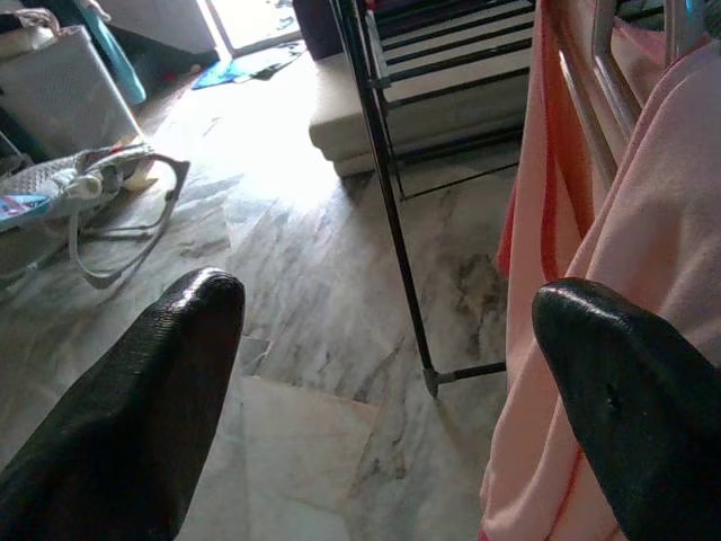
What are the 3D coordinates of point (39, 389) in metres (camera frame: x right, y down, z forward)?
(-0.759, 0.271, 1.063)

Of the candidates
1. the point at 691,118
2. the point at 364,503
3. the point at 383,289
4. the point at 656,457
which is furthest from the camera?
the point at 383,289

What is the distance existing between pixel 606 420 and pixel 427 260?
0.963 metres

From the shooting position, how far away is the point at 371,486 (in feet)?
2.406

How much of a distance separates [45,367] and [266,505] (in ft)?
2.394

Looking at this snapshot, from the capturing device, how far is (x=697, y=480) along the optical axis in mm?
58

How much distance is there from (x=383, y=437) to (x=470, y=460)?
14.8 cm

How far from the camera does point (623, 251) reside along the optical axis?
0.385 feet

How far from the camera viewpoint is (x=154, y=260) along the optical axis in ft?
4.355

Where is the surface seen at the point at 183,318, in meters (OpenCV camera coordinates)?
(-0.030, 0.007, 0.074)

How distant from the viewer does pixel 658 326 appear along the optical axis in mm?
68

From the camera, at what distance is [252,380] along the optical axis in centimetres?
93.4

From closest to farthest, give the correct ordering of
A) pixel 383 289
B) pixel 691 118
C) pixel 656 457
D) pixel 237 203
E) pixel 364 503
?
1. pixel 656 457
2. pixel 691 118
3. pixel 364 503
4. pixel 383 289
5. pixel 237 203

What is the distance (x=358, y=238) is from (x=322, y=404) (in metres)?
0.452

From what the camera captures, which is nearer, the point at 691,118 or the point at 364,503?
the point at 691,118

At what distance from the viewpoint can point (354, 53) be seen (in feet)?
1.886

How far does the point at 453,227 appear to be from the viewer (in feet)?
3.581

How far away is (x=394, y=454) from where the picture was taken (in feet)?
2.483

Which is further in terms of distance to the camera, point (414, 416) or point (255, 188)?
point (255, 188)

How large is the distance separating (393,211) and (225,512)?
570 millimetres

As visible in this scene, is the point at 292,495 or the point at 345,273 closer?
the point at 292,495

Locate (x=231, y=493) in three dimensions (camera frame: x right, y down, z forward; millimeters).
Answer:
(-229, 377, 783)

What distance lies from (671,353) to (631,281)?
0.200 feet
